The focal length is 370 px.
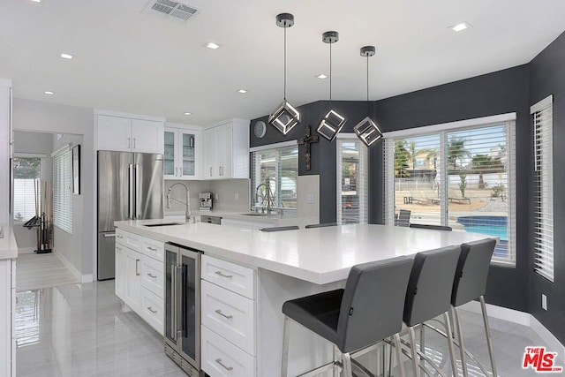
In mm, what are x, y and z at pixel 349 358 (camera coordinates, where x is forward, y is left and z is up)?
(1551, -282, -717)

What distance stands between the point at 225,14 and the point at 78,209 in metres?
4.31

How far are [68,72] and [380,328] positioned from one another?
3789mm

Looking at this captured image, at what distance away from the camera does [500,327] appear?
342cm

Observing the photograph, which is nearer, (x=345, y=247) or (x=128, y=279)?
(x=345, y=247)

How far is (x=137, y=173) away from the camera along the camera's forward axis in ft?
18.3

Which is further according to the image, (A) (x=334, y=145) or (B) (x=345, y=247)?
(A) (x=334, y=145)

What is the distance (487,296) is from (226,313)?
9.78 feet

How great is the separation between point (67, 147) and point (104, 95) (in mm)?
2051

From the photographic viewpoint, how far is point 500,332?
10.9 feet

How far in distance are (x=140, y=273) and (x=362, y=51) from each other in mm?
2737

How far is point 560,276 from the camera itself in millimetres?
2883

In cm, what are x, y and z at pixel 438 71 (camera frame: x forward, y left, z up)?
(375, -159, 119)

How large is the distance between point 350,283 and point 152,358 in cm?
200

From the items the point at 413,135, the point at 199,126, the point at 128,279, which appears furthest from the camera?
the point at 199,126

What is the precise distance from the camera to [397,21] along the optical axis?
103 inches

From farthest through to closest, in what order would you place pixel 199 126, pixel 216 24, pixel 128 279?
pixel 199 126
pixel 128 279
pixel 216 24

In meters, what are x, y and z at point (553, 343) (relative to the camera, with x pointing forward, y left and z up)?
(2.96, -2.19, -1.25)

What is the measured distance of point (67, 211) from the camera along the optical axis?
6355mm

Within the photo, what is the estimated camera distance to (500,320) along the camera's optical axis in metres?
3.64

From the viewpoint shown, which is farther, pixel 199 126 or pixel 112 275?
pixel 199 126

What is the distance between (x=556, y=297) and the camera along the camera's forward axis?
295cm

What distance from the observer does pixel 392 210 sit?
482 cm
